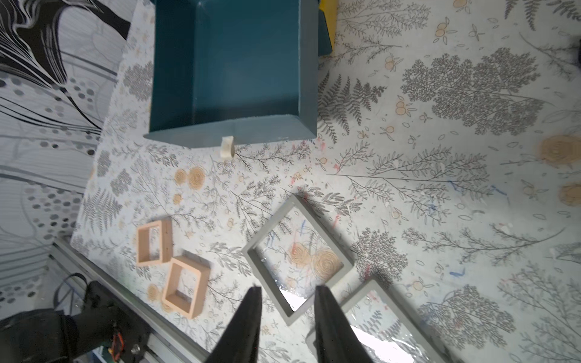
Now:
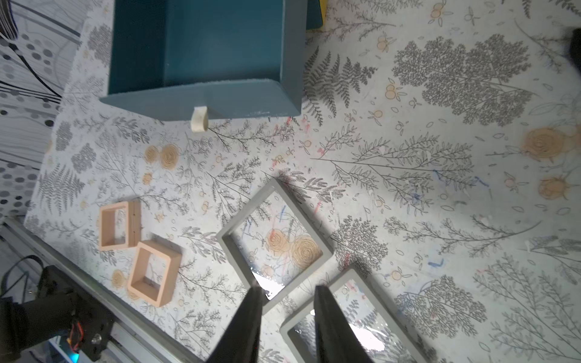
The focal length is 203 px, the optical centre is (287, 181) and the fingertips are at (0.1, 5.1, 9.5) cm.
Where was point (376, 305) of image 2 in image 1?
[399, 316]
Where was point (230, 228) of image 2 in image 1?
[254, 243]
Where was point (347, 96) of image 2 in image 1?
[359, 115]
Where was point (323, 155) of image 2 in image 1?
[338, 171]
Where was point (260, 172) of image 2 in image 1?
[280, 189]
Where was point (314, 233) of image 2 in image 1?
[334, 245]
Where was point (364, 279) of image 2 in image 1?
[385, 289]
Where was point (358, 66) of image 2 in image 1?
[368, 86]
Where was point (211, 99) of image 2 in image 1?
[238, 131]
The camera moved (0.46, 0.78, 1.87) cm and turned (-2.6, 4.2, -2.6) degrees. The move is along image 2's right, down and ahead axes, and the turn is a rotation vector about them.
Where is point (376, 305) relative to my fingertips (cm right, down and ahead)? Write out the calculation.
Match in image 1: (399, 316)
Lens distortion: small
Without the rotation = (399, 316) rotated by (2.6, -4.2, 2.6) degrees = (372, 303)
Parallax in x = 372 − 376 = -4 px, too small to triangulate
Estimated depth ≈ 20.3 cm
Right of the camera ≈ 8.9 cm
Down from the camera ≈ 11.6 cm
Offset = (right, down, depth) − fingertips = (8.9, 11.6, 20.3) − (0.1, 5.1, 9.5) = (8.8, 6.5, 10.8) cm
Between the fingers? no
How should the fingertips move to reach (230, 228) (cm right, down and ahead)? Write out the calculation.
Match in image 1: (254, 243)
Lens distortion: small
Without the rotation = (254, 243) rotated by (2.6, -4.2, 2.6) degrees = (236, 232)
Parallax in x = 236 − 230 = 6 px, too small to triangulate
Estimated depth ≈ 26.3 cm
Right of the camera ≈ -7.5 cm
Down from the camera ≈ 5.7 cm
Offset = (right, down, depth) − fingertips = (-7.5, 5.7, 26.3) − (0.1, 5.1, 9.5) = (-7.6, 0.6, 16.8) cm
Between the fingers? no
